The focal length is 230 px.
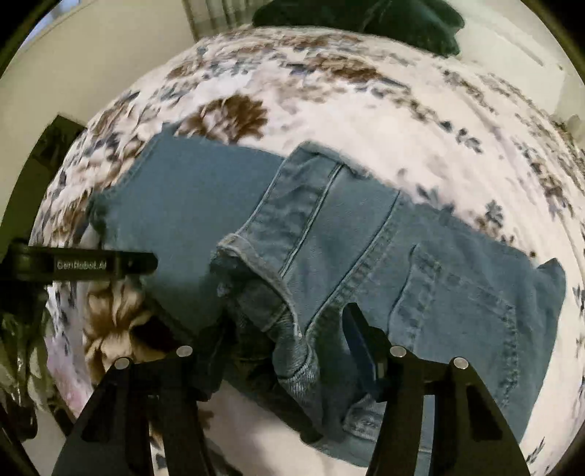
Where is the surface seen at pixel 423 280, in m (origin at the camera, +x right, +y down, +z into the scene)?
(0.083, 0.020, 0.120)

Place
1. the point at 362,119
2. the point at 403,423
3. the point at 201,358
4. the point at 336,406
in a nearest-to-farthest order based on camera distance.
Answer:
the point at 403,423 → the point at 201,358 → the point at 336,406 → the point at 362,119

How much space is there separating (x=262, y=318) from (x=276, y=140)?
143mm

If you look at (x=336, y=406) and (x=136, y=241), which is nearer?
(x=336, y=406)

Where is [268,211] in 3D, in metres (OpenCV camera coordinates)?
(-0.014, -0.023, 0.144)

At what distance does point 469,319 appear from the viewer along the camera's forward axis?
0.11 m

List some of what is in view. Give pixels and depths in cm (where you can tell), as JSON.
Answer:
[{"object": "pants", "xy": [420, 264], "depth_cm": 12.4}, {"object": "dark green cushion", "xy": [365, 22]}, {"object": "floral blanket", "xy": [365, 109], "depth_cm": 18.9}]

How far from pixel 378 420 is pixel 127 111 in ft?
1.53

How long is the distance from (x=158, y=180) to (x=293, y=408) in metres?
0.20

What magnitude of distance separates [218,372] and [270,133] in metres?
0.18

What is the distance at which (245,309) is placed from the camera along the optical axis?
10.1 cm

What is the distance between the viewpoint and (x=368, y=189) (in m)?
0.15

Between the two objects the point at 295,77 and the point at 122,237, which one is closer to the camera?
the point at 122,237

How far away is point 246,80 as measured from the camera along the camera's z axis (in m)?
0.23

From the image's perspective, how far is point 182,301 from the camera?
0.408ft

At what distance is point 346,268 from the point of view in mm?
126

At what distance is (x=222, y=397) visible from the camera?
0.10 metres

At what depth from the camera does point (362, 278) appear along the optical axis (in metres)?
0.12
